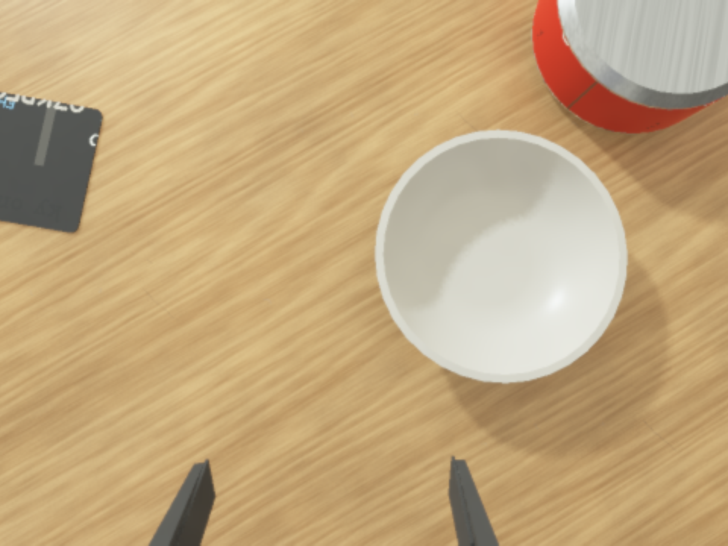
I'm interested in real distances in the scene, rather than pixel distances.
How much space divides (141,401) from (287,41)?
164mm

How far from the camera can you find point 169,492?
0.652 feet

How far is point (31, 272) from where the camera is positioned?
0.666 feet

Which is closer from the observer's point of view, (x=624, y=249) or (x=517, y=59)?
(x=624, y=249)

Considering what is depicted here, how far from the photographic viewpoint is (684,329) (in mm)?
211

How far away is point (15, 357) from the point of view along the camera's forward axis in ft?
0.66

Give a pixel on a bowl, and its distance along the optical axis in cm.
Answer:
[501,257], 20.6 cm

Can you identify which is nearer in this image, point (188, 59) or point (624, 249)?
point (624, 249)

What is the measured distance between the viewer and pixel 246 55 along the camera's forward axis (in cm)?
21.3

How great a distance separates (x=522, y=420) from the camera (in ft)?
0.68

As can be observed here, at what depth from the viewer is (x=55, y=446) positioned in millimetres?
198

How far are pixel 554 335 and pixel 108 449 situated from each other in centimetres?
18.5

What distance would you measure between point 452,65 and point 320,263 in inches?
4.10

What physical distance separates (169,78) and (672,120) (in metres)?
0.21

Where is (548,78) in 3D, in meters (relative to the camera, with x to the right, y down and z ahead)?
(0.078, -0.082, 0.208)

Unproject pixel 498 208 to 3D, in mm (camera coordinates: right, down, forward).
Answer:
(57, -27, 208)

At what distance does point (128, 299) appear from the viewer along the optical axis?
0.20m

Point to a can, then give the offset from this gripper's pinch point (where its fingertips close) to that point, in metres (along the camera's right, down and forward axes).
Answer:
(648,56), offset (0.114, -0.137, 0.043)
